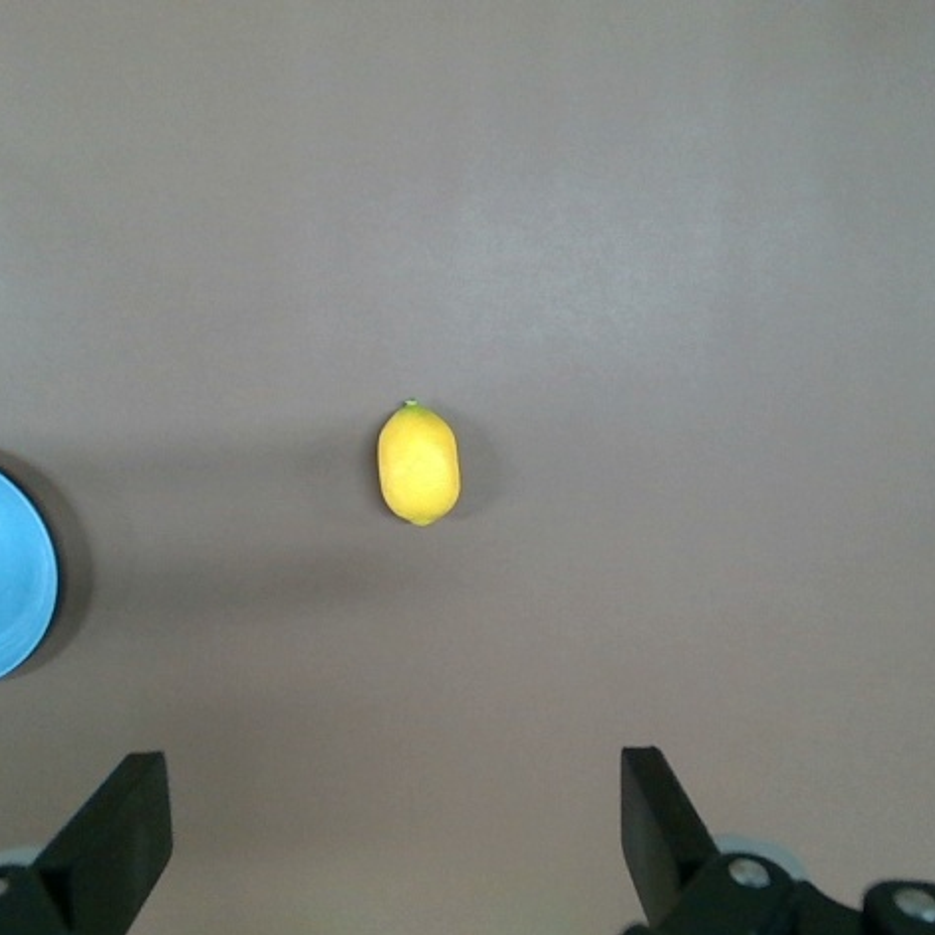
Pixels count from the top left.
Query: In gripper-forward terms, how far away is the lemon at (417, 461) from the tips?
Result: 15.2 in
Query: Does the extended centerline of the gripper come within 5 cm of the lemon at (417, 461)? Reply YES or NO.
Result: YES
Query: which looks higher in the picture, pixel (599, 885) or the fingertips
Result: the fingertips
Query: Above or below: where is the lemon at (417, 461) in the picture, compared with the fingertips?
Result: above
